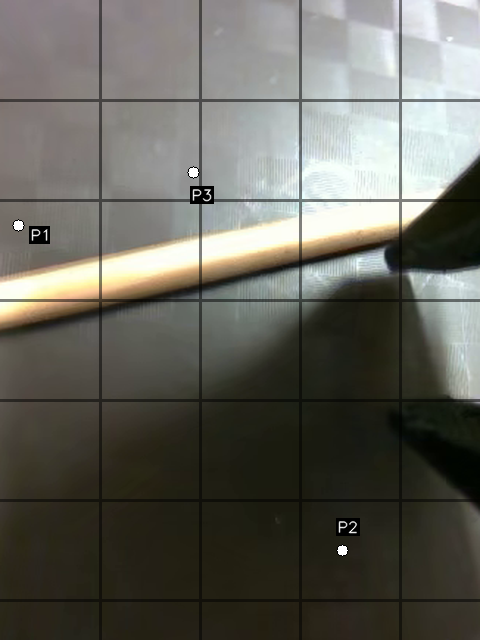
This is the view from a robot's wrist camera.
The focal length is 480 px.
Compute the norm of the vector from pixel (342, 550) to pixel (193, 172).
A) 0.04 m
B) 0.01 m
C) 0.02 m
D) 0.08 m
D
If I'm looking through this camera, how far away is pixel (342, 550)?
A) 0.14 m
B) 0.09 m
B
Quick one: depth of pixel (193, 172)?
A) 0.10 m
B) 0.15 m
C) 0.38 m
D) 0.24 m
A
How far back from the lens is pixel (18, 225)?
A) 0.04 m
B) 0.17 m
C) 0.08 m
C
